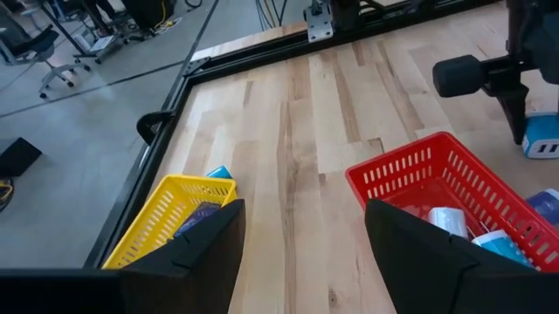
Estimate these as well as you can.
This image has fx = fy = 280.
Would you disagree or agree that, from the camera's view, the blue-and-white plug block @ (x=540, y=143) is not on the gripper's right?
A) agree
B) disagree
B
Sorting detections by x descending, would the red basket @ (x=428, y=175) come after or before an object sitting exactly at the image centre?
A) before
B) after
A
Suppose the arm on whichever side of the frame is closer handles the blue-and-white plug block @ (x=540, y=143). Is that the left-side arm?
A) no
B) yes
A
